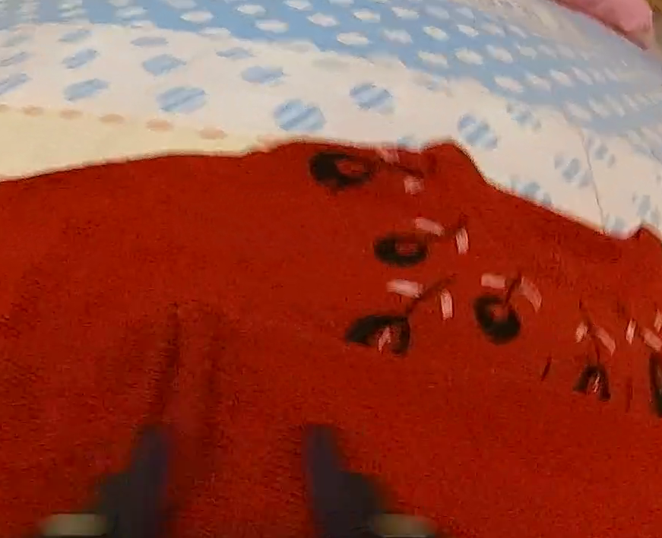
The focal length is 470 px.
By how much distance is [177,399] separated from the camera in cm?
12.8

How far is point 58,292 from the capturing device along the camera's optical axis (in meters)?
0.15

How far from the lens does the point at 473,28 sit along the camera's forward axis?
1.617 ft

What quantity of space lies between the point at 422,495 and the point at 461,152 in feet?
0.60

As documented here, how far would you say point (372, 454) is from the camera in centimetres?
12.9

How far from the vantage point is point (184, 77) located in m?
0.29

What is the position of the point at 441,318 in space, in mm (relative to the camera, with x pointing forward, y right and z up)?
(167, 41, -17)

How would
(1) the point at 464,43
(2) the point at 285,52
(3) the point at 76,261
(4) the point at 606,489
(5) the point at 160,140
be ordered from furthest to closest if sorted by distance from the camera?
(1) the point at 464,43, (2) the point at 285,52, (5) the point at 160,140, (3) the point at 76,261, (4) the point at 606,489

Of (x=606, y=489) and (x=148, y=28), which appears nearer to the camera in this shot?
(x=606, y=489)

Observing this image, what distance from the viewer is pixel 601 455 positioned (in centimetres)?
13.8

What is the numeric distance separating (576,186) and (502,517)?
0.23 m

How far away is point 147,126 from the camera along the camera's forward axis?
0.25 m

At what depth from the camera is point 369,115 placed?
0.28 meters

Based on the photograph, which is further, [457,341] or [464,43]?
[464,43]

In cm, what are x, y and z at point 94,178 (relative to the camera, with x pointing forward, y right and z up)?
(20.1, -11.1, 4.6)

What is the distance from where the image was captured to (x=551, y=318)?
0.18m

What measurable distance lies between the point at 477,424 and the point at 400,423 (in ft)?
0.09

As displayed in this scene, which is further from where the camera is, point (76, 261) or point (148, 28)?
point (148, 28)

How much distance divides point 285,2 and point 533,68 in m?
0.27

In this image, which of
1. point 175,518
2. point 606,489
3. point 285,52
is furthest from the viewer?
point 285,52

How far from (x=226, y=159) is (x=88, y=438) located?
0.495 ft

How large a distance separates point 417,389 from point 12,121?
284 millimetres

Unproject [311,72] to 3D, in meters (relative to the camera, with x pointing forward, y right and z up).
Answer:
(0.315, -0.009, 0.141)
